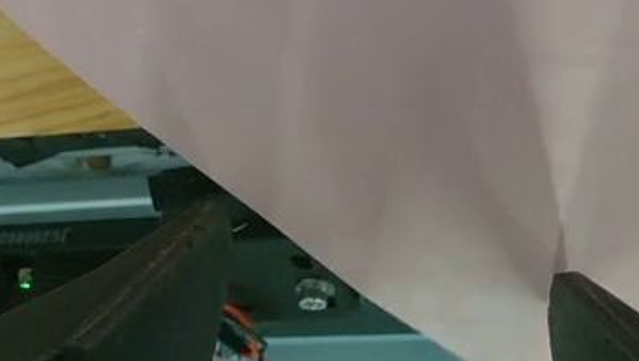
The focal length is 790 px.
Prompt: Given 6 centimetres, is the surface at (451, 10) nearer the camera than that? Write 1 for yes and 0 for no.
Response: 0

Prompt: Compare the depth of the surface at (145, 21) and the surface at (184, 281); which is closer to the camera?
Response: The surface at (184, 281)

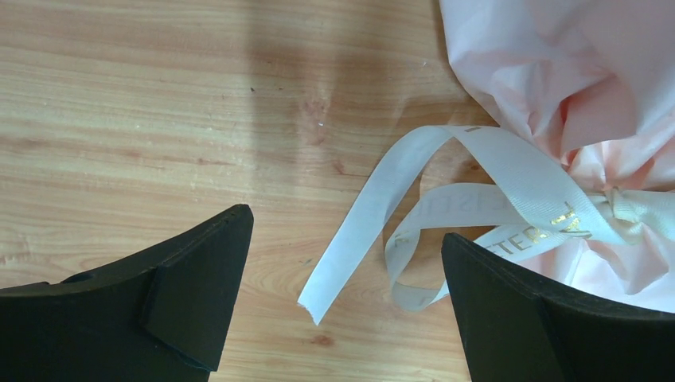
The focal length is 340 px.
Prompt: Given 6.9 centimetres, is the surface at (459, 294) nearer the camera than that? Write 1 for yes and 0 for no.
Response: 0

Prompt: Compare the depth of the surface at (574, 280) and the surface at (27, 208); which is closer to the camera?
Response: The surface at (574, 280)

